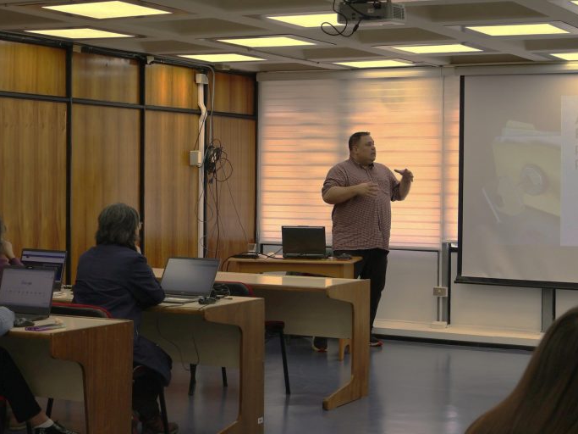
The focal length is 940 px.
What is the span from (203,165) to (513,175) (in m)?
2.97

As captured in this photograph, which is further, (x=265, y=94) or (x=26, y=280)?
(x=265, y=94)

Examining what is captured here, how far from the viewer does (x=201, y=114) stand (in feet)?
30.0

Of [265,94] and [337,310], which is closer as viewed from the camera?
[337,310]

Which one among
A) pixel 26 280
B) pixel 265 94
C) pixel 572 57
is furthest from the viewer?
pixel 265 94

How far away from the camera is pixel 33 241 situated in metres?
7.46

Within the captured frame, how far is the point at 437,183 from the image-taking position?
9.15 metres

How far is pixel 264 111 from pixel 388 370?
3520mm

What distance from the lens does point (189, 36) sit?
718 centimetres

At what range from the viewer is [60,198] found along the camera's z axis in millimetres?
7714

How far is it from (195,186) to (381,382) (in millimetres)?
3088

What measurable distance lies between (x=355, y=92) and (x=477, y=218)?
1.78 m

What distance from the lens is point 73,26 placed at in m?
6.79

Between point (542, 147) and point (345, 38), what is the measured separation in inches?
97.3

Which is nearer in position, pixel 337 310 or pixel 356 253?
pixel 337 310

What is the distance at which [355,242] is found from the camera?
26.7 feet

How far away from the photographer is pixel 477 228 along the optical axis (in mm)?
8869

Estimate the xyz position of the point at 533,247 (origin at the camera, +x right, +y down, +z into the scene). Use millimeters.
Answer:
(2264, 278, 8678)

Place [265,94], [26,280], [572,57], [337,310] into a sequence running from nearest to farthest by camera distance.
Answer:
[26,280] → [337,310] → [572,57] → [265,94]

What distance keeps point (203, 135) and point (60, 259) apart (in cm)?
312

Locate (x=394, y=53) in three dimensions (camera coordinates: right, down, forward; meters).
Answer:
(0.91, -1.41, 8.12)

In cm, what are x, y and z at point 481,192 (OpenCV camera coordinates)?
(182, -23, 885)

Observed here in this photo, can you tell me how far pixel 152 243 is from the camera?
8.67 m
